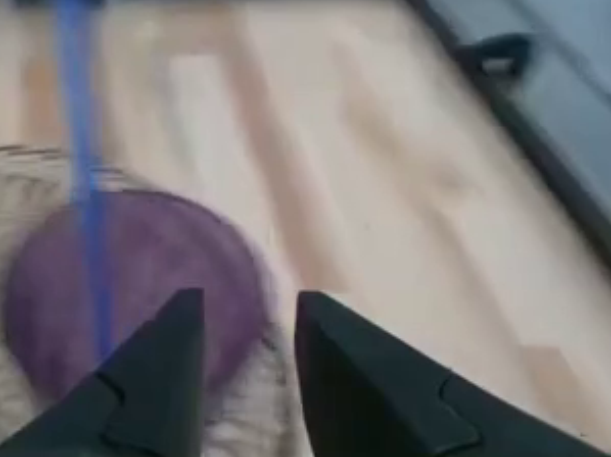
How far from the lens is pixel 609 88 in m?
2.569

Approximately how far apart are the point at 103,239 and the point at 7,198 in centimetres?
23.9

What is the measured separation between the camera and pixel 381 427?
0.238 feet

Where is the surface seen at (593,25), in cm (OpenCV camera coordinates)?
(114.1, -82.5, 286.5)

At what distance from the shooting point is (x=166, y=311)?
0.092 meters

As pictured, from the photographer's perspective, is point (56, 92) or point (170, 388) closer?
point (170, 388)

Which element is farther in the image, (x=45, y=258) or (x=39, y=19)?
(x=39, y=19)

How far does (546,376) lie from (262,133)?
266mm

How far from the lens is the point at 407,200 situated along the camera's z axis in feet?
1.703

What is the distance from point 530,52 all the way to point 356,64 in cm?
16.4

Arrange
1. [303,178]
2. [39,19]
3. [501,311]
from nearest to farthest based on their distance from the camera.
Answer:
1. [501,311]
2. [303,178]
3. [39,19]

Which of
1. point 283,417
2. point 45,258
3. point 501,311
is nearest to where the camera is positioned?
point 45,258

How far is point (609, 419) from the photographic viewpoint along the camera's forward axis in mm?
425

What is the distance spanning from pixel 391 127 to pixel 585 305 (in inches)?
7.97

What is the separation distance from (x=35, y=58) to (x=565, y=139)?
208.7 cm

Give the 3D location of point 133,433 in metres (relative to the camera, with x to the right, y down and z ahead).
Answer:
(-0.016, 0.019, 0.059)

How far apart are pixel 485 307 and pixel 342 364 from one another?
1.307ft

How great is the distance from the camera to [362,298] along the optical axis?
1.460ft

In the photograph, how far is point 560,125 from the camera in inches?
93.94

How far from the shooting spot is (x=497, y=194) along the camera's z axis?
0.546m

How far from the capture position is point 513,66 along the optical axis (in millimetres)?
662

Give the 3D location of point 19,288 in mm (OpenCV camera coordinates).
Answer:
(-94, 20, 205)

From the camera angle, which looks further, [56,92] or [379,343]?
[56,92]
